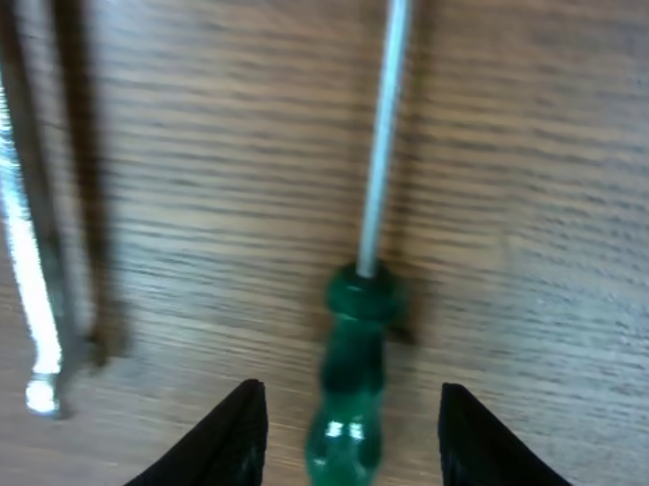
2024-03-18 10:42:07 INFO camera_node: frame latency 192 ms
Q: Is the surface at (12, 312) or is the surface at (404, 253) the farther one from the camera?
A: the surface at (12, 312)
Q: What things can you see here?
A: Green-handled screwdriver, shiny metal object, two dark gripper fingers, wood-grain surface
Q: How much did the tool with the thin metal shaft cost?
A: I can't tell its price from a photo.
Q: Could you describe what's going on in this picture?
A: A tool with a glossy green handle and a thin metal shaft lies on a brown wood-grain surface, between two dark gripper fingertips at the bottom edge. A shiny silver metal object is partly visible on the left. The view is close up and a little blurry.
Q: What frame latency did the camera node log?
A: 192 ms
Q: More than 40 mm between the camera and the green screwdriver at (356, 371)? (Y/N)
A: Y
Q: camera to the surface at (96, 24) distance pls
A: 85 mm
